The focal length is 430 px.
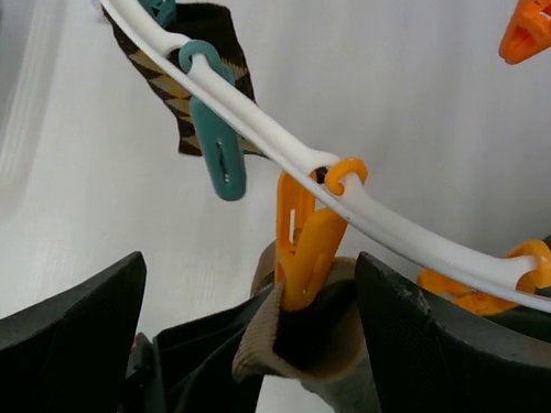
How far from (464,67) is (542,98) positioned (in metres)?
0.11

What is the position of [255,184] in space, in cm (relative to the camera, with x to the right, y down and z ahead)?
(-2.7, -2.8, 55.6)

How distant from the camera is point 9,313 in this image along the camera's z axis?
0.52 metres

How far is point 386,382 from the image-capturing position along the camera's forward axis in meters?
0.12

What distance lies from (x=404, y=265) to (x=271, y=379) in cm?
21.2

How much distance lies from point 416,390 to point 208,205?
0.47 metres

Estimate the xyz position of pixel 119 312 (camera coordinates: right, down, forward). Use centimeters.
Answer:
(-4.3, 2.9, 11.8)

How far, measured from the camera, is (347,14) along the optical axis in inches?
23.70

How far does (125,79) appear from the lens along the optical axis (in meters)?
0.58

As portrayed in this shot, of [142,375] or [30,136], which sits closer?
[142,375]

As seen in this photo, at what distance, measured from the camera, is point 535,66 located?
59.1 cm

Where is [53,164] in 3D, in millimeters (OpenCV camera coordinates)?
(-294, -55, 557)

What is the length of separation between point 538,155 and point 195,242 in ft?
1.50

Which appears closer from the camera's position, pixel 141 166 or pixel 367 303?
pixel 367 303

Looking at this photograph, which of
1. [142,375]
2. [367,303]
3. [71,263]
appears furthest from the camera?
[71,263]

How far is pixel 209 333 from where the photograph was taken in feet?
0.74

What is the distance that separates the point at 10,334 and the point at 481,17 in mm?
688

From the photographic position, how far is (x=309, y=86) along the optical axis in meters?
0.58

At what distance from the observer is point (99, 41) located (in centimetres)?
58.9

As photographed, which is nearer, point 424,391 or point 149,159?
point 424,391

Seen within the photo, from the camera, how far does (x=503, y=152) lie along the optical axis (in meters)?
0.57

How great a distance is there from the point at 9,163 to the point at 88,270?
7.22 inches

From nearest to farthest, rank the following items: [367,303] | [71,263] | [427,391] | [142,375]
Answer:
1. [427,391]
2. [367,303]
3. [142,375]
4. [71,263]
